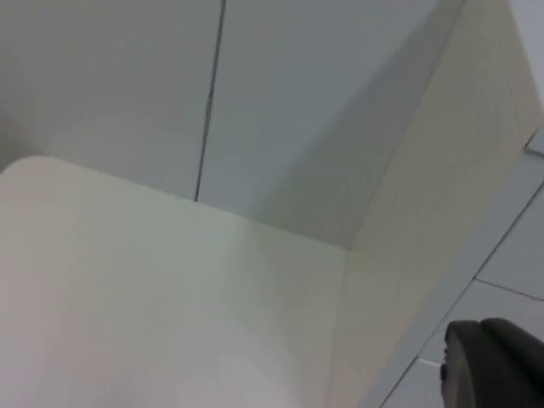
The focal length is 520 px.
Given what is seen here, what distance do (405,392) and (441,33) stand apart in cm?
29.8

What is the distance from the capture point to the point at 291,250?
628mm

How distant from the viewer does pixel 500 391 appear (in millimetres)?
85

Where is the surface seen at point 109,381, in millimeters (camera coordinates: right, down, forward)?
(-145, 146, 458)

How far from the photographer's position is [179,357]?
490 mm

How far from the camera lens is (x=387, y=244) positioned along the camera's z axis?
1.367 feet

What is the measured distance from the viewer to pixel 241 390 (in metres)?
0.479

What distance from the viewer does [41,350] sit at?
1.527 feet

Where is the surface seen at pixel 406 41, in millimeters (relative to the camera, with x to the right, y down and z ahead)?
(116, -152, 462)

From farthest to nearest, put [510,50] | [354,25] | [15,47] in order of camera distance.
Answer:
[15,47] → [354,25] → [510,50]

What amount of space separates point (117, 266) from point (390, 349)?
0.333 m

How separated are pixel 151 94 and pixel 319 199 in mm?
219

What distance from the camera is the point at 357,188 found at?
0.582 meters

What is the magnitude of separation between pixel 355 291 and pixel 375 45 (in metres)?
0.227

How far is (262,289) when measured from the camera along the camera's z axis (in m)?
0.572

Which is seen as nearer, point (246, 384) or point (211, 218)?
point (246, 384)

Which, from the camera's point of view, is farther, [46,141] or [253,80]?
[46,141]

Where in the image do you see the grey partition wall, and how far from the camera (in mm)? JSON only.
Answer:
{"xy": [280, 110], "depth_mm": 537}
